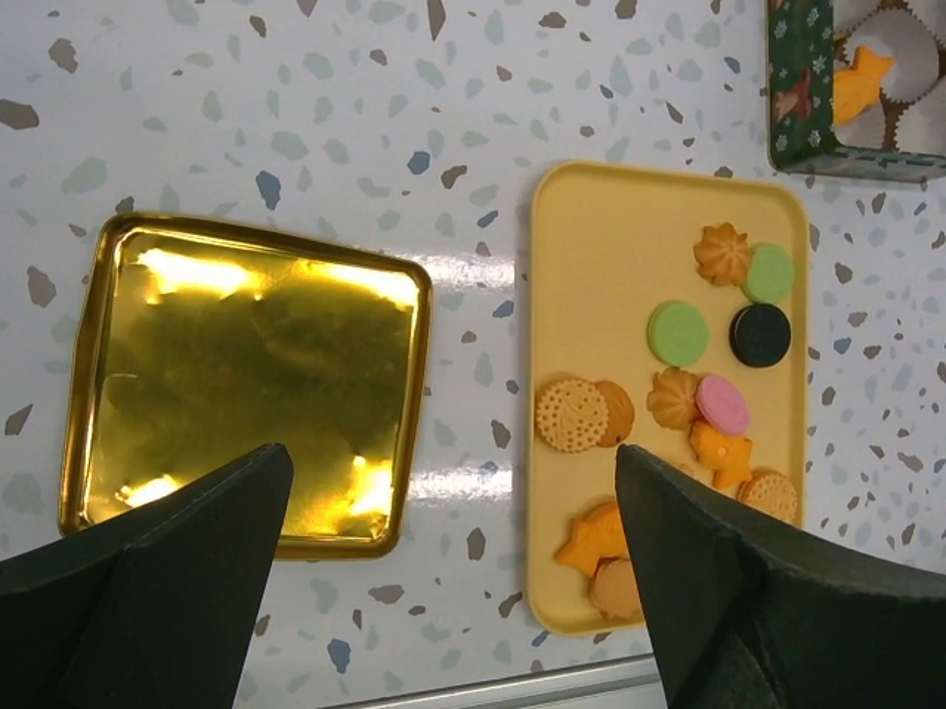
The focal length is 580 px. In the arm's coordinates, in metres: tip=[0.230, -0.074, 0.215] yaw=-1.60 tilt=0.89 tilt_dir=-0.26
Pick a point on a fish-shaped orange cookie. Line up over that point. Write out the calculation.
Fish-shaped orange cookie: at (859, 81)
Where the gripper would land: (370, 404)
Offset right in the image ≈ 0.337 m
Offset up in the image ≈ 0.229 m
Image right, in the arm's axes = (cos(yaw), sin(yaw)) = (cos(-1.60), sin(-1.60)) = (-0.029, -1.000)
Image up, in the arm's axes = (-sin(yaw), cos(yaw)) = (1.000, -0.029)
Move = offset right × image right + offset up × image up = 0.337 × (-0.029, -1.000) + 0.229 × (1.000, -0.029) = (0.219, -0.344) m
Target = tip + move = (0.230, -0.074) + (0.219, -0.344) = (0.449, -0.418) m
Length of the move = √(0.219² + (-0.344)²) = 0.408 m
Lined up before the move (within 0.02 m)? 0.408 ≥ 0.02, so no
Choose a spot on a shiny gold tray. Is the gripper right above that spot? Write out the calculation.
Shiny gold tray: at (231, 338)
Where the gripper would land: (370, 404)
Offset right in the image ≈ -0.077 m
Offset up in the image ≈ 0.037 m
Image right, in the arm's axes = (cos(yaw), sin(yaw)) = (cos(-1.60), sin(-1.60)) = (-0.029, -1.000)
Image up, in the arm's axes = (-sin(yaw), cos(yaw)) = (1.000, -0.029)
Move = offset right × image right + offset up × image up = -0.077 × (-0.029, -1.000) + 0.037 × (1.000, -0.029) = (0.039, 0.076) m
Target = tip + move = (0.230, -0.074) + (0.039, 0.076) = (0.269, 0.002) m
Length of the move = √(0.039² + 0.076²) = 0.085 m
Lined up (within 0.02 m)? 0.085 ≥ 0.02, so no
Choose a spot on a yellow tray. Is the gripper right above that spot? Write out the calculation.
Yellow tray: at (615, 229)
Where the gripper would land: (370, 404)
Offset right in the image ≈ 0.160 m
Offset up in the image ≈ 0.116 m
Image right, in the arm's axes = (cos(yaw), sin(yaw)) = (cos(-1.60), sin(-1.60)) = (-0.029, -1.000)
Image up, in the arm's axes = (-sin(yaw), cos(yaw)) = (1.000, -0.029)
Move = offset right × image right + offset up × image up = 0.160 × (-0.029, -1.000) + 0.116 × (1.000, -0.029) = (0.111, -0.163) m
Target = tip + move = (0.230, -0.074) + (0.111, -0.163) = (0.341, -0.237) m
Length of the move = √(0.111² + (-0.163)²) = 0.197 m
Lined up (within 0.02 m)? 0.197 ≥ 0.02, so no
